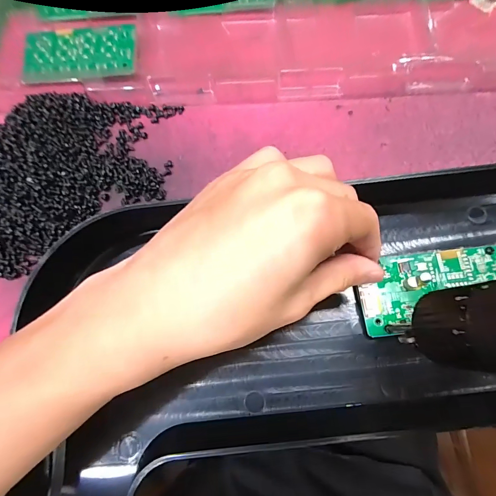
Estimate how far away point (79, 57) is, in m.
0.279
